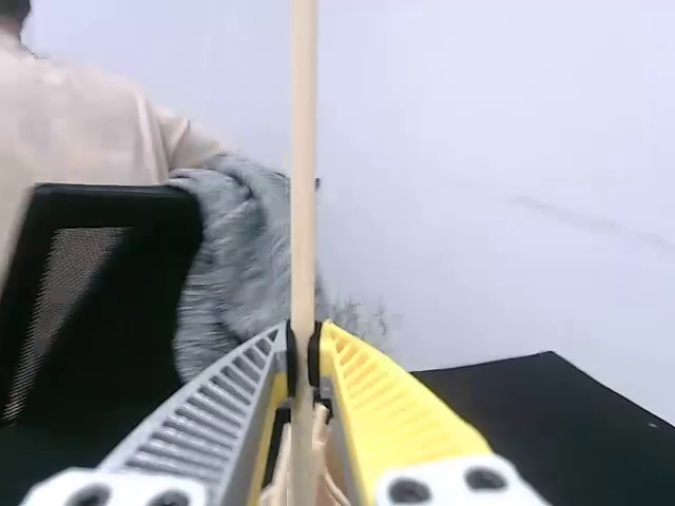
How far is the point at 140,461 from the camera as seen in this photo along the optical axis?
0.257 feet

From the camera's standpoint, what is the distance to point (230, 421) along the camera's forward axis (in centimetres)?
9.1

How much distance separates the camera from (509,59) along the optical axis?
0.688m

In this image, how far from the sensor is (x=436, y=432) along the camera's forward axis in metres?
0.088

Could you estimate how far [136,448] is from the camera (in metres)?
0.081

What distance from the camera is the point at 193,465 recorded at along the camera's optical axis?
8.0 centimetres

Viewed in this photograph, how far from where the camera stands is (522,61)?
67.7 centimetres

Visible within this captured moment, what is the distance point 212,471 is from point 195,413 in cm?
1.5

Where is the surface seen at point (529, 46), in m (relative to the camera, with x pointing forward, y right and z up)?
(0.670, 0.284, 0.278)

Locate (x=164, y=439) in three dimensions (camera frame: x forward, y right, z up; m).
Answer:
(0.084, -0.028, -0.034)

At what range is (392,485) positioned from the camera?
0.239ft

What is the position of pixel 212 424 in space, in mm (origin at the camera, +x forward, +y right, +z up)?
(89, -21, -33)

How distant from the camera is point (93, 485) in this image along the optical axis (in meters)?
0.070
